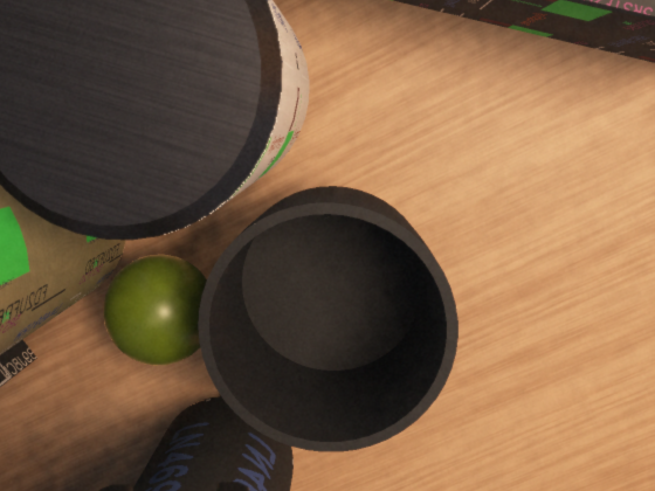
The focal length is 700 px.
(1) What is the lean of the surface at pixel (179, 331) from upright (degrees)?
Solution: 54°
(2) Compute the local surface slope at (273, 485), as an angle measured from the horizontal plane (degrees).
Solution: 90°
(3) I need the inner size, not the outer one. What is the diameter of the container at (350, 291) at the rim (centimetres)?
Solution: 7cm
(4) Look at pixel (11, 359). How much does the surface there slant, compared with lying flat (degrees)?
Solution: 90°
